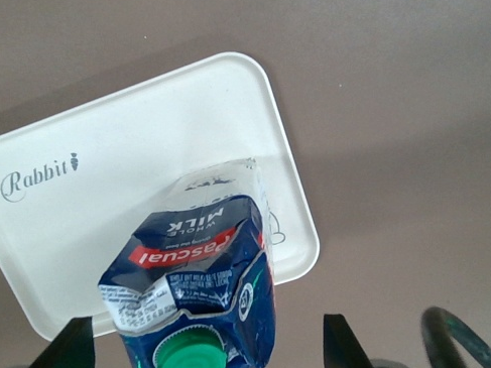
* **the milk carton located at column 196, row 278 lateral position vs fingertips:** left by 0.4 centimetres
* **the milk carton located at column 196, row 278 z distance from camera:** 15.0 centimetres
